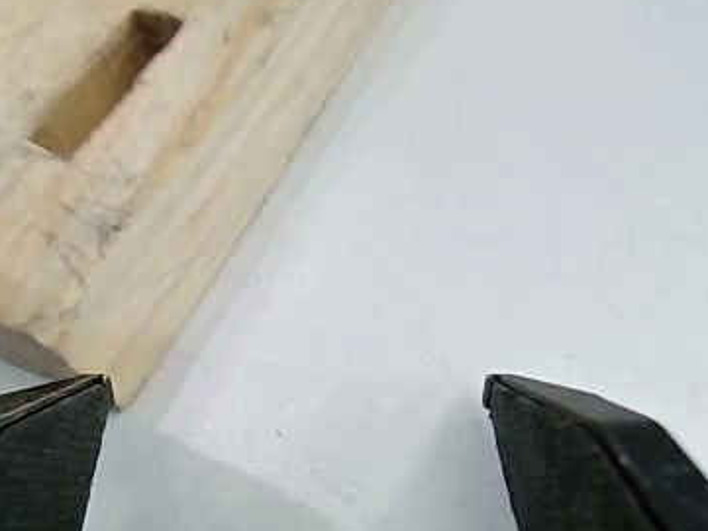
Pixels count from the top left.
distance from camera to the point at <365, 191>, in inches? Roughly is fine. 5 in
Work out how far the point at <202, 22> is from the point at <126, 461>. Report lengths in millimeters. 89 mm
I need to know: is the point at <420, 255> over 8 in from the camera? no
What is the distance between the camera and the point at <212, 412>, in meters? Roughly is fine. 0.11 m
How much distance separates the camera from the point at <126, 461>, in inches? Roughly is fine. 4 in
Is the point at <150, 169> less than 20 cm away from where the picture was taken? yes
